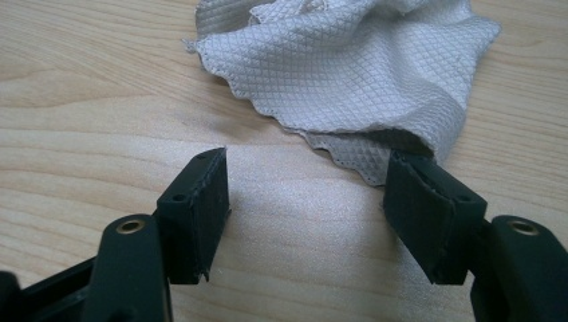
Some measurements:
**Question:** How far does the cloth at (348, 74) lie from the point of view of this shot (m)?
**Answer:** 0.125 metres

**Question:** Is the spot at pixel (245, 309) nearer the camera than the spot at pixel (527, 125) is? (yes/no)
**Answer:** yes

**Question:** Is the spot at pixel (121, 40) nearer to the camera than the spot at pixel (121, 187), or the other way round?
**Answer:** the spot at pixel (121, 187)

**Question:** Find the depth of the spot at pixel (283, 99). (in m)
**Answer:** 0.125 metres

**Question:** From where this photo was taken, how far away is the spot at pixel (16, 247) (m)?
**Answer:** 0.101 metres

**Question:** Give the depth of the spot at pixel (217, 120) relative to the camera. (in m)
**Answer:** 0.127 metres

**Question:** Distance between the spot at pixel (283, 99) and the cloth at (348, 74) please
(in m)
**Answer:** 0.030 metres

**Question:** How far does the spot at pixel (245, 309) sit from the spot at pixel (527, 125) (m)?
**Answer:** 0.141 metres

